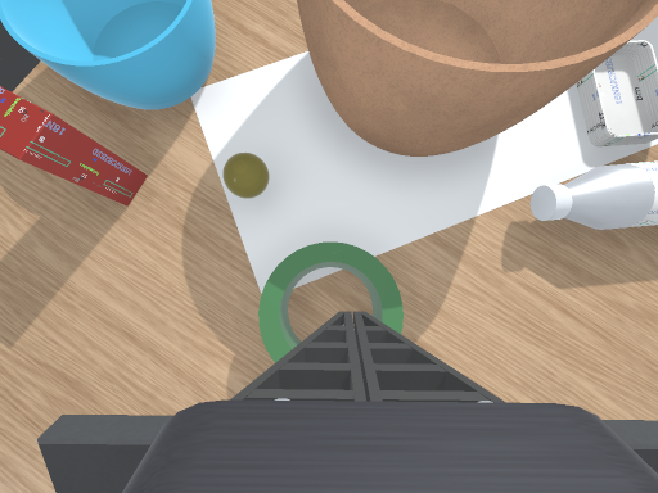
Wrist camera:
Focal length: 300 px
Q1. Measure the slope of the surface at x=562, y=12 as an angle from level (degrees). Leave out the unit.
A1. 80

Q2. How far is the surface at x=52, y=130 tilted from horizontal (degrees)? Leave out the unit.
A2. 89

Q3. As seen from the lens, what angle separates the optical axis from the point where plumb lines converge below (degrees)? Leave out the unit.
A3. 9

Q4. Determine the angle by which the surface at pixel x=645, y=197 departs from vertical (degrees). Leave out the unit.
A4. 72

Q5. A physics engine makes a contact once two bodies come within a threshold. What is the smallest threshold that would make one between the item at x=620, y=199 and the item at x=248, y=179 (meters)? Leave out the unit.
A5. 0.236

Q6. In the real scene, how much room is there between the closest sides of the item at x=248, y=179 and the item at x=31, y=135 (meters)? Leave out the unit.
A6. 0.080

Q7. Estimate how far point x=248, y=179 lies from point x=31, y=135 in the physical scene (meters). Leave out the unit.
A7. 0.133

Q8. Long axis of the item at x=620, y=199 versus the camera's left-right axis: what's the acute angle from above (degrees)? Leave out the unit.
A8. 5

